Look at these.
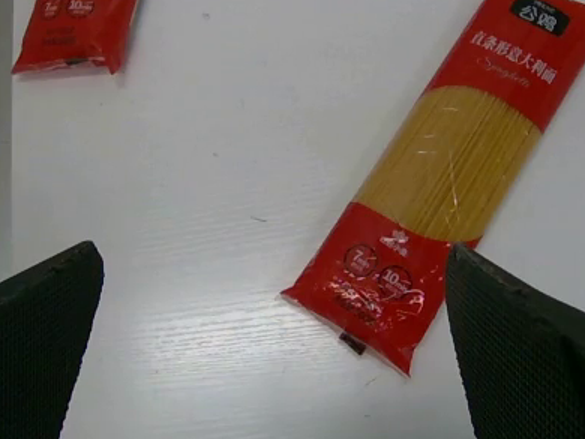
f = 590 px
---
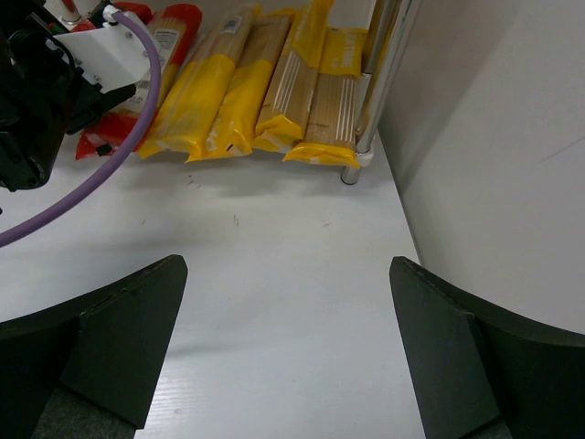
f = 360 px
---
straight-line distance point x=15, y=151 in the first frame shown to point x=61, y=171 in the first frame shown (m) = 0.04
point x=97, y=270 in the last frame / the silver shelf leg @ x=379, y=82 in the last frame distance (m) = 0.38
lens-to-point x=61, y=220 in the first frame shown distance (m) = 0.40
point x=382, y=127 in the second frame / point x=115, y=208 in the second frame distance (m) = 0.43
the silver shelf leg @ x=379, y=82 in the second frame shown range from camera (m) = 0.37
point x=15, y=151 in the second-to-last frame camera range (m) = 0.42
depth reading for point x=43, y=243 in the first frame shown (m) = 0.40
